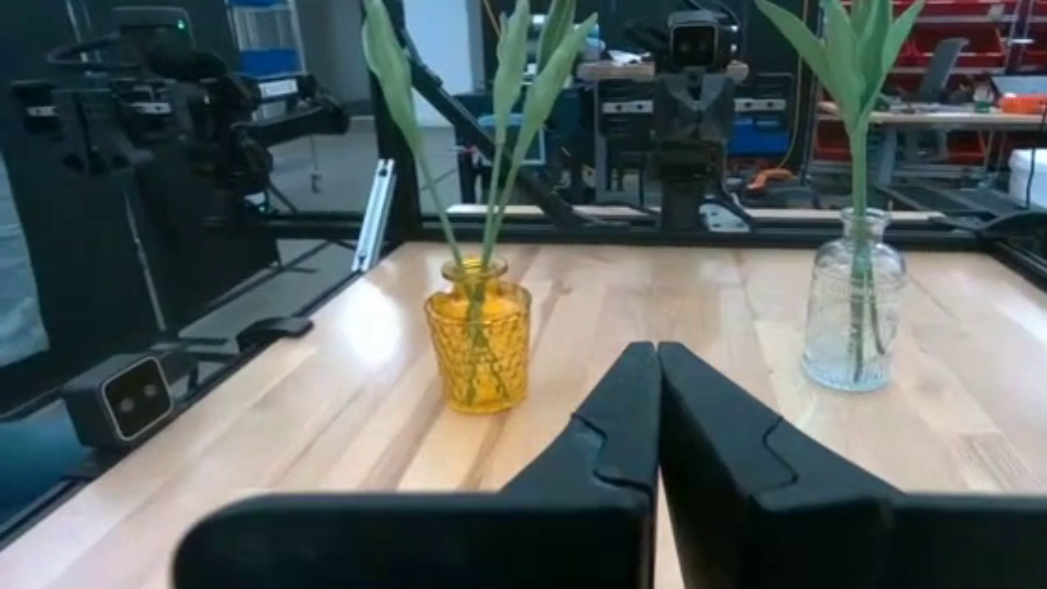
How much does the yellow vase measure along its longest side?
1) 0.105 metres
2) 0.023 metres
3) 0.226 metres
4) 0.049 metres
1)
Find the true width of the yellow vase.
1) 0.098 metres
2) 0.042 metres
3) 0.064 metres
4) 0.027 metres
3)
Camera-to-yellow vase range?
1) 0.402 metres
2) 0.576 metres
1)
